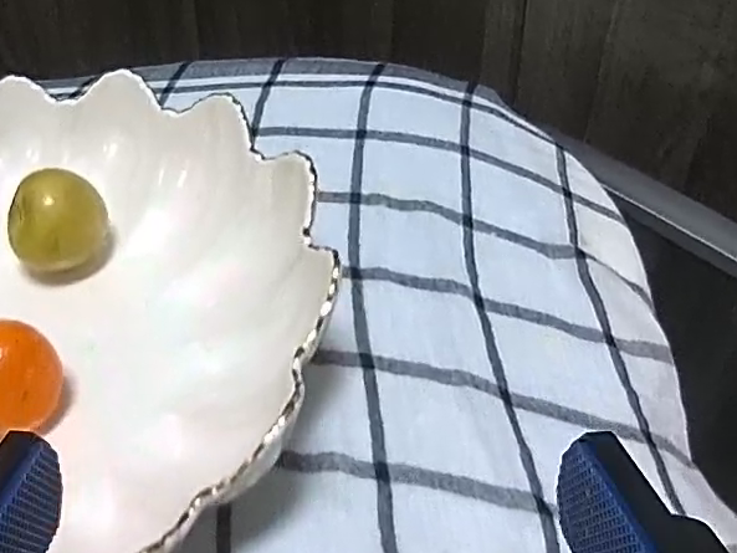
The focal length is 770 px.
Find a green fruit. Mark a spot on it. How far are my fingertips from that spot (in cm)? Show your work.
Where the fingertips would meet: pixel (314, 436), depth: about 12.9 cm
Green fruit: pixel (60, 225), depth: about 33.2 cm
Ahead = object depth - fingertip depth = 33.2 - 12.9 = 20.3 cm
Right of the fingertips: about -11.3 cm
Down from the fingertips: about -3.7 cm
Distance = sqrt(ahead^2 + right^2 + down^2) = sqrt(20.3^2 + (-11.3)^2 + (-3.7)^2) = 23.5 cm
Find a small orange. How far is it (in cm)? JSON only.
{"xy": [4, 365], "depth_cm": 26.5}
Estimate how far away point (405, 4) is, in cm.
56.2
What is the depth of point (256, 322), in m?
0.307
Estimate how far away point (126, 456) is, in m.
0.279
